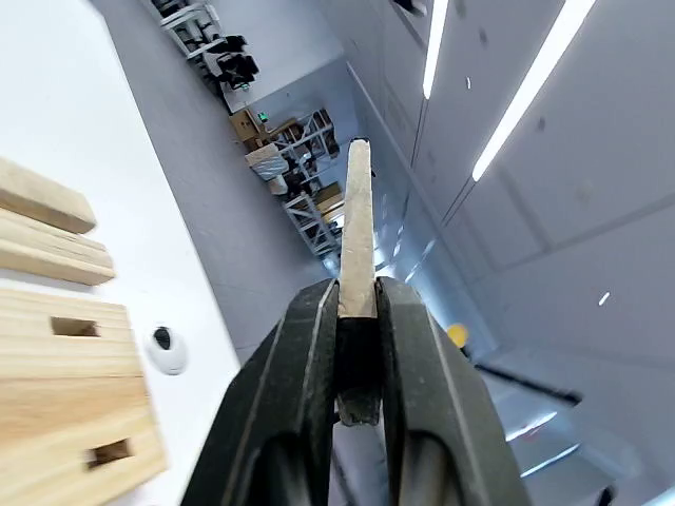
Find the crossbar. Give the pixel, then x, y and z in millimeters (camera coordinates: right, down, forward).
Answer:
(358, 221), at (3, -17, 115)

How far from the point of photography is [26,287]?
230 millimetres

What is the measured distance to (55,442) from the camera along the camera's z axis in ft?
0.575

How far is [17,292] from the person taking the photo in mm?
197

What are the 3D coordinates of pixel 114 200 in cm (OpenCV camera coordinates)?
(-28.3, -8.1, 38.4)

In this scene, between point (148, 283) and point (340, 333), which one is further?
point (148, 283)

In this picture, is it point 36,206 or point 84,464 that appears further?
point 36,206

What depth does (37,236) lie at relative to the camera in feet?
0.771

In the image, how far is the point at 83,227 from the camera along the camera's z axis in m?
0.291

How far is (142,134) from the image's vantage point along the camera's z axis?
0.551 m

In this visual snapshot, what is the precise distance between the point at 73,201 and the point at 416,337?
354 mm

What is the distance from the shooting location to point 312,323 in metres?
0.069

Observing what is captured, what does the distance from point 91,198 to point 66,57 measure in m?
0.269

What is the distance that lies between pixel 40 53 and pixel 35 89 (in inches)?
3.43

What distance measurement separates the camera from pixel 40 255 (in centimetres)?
22.9

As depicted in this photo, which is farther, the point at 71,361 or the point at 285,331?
the point at 71,361

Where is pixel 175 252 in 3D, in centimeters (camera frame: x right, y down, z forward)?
(-25.0, -2.3, 45.8)

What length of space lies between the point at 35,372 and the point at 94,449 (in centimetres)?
5.8
